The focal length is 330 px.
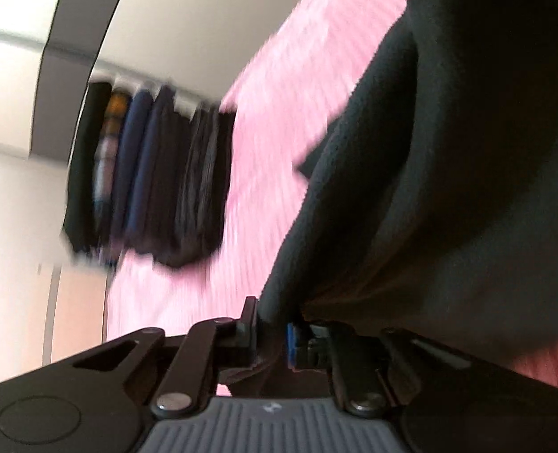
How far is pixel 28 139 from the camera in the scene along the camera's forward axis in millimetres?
1589

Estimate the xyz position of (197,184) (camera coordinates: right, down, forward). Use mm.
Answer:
(-158, -81, 626)

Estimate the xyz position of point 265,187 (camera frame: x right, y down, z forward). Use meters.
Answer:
(-0.020, -0.058, 0.488)

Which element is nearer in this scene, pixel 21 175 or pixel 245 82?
pixel 245 82

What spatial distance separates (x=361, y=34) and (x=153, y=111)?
1.499 ft

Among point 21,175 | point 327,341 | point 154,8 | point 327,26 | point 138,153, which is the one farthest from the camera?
point 21,175

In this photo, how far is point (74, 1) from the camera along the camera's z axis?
106.1 cm

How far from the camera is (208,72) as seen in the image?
1.597m

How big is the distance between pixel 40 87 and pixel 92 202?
148.5 centimetres

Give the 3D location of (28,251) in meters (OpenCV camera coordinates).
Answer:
(-1.468, 0.145, 1.521)

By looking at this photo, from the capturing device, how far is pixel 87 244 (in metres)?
0.530

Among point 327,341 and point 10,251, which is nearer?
point 327,341

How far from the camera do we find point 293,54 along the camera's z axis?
50.5cm

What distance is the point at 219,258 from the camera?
22.30 inches

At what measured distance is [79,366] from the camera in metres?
0.073

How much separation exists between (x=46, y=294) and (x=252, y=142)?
5.365 feet

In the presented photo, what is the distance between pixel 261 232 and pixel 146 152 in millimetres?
307

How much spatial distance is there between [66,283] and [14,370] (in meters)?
0.604

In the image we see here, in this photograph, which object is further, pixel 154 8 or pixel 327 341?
pixel 154 8

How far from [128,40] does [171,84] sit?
353mm

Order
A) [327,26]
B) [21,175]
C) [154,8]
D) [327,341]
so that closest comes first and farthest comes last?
[327,341], [327,26], [154,8], [21,175]

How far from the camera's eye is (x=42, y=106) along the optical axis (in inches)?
57.19

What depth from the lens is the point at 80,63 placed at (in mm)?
1342
